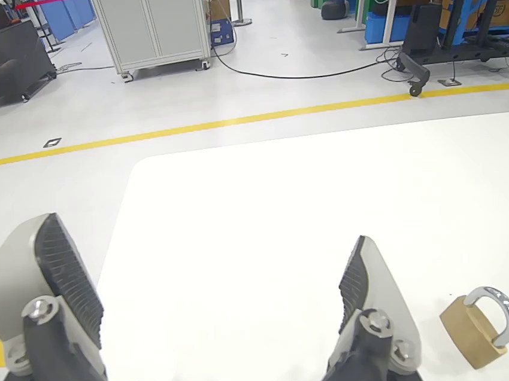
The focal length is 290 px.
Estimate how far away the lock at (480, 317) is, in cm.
18.2
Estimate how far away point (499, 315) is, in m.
0.219
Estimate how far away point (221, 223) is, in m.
0.336
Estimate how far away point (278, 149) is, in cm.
42.0
